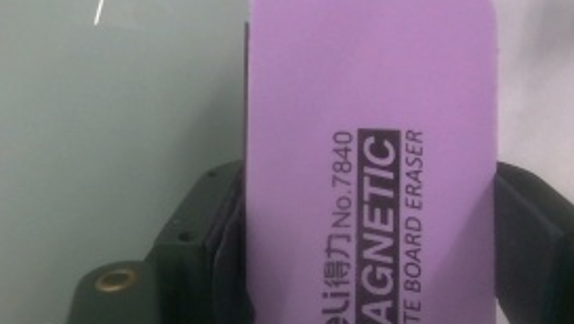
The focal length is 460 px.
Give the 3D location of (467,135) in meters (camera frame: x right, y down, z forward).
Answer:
(0.033, -0.005, 0.081)

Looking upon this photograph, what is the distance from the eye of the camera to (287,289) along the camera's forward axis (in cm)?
7.8

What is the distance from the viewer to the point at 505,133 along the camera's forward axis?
27.3cm

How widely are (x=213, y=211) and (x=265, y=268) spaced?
0.013 metres

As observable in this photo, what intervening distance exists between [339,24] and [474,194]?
0.039m

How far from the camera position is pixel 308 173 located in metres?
0.079

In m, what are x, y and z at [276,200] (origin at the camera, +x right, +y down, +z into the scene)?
(-0.002, 0.007, 0.079)

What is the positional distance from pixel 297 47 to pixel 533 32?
0.297 meters

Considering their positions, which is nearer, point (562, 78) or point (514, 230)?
point (514, 230)

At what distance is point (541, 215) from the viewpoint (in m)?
0.068

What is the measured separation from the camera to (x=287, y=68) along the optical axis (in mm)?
82

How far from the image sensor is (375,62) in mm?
82

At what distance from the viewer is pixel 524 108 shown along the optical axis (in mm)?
280

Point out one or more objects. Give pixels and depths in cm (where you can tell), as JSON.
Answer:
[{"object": "board", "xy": [32, 125]}, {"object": "eraser", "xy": [369, 188], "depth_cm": 7.9}]

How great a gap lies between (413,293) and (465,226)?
0.015 meters

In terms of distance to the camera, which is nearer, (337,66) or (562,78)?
(337,66)

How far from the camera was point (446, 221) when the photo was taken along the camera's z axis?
0.079 meters
